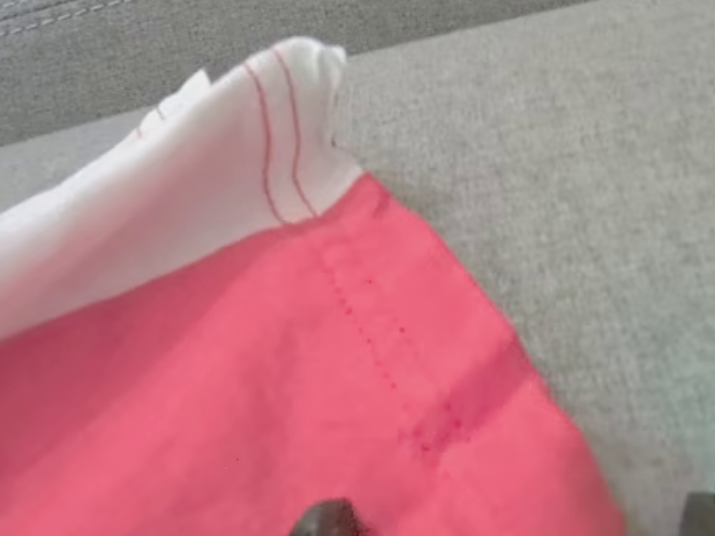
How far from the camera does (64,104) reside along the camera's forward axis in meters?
0.366

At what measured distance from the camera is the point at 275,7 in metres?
0.334

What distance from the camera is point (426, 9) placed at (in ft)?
1.081

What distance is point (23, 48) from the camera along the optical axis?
35.6 cm

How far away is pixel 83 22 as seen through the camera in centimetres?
34.6

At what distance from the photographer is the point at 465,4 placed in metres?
0.327

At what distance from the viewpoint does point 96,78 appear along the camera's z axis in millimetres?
358
